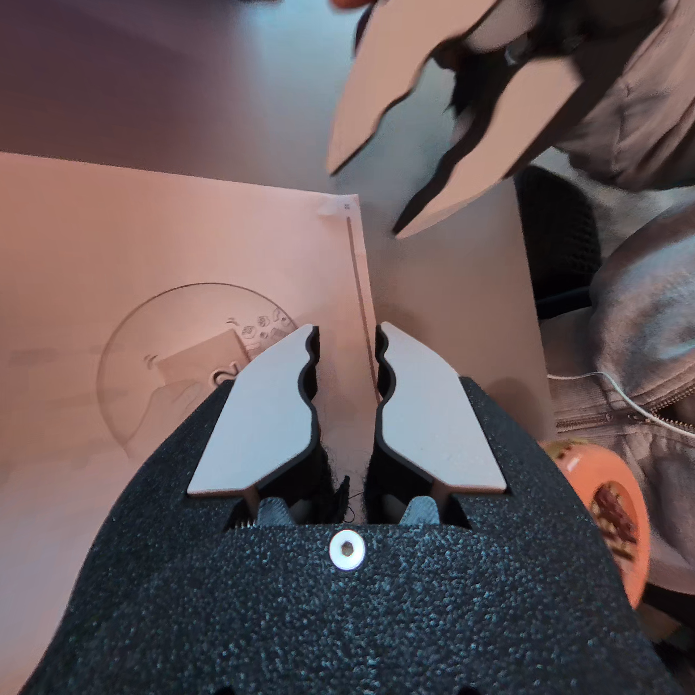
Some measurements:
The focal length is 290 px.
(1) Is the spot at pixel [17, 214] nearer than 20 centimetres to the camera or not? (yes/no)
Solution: Yes.
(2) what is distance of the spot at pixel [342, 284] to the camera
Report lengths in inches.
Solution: ~6.8 inches.
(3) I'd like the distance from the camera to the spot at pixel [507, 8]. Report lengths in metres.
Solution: ~0.119 metres.
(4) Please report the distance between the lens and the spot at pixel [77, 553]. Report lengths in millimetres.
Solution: ~108 millimetres.
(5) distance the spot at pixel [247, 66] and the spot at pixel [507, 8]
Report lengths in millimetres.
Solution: ~131 millimetres.
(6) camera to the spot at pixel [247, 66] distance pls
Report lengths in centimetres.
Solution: ~16.3 centimetres.
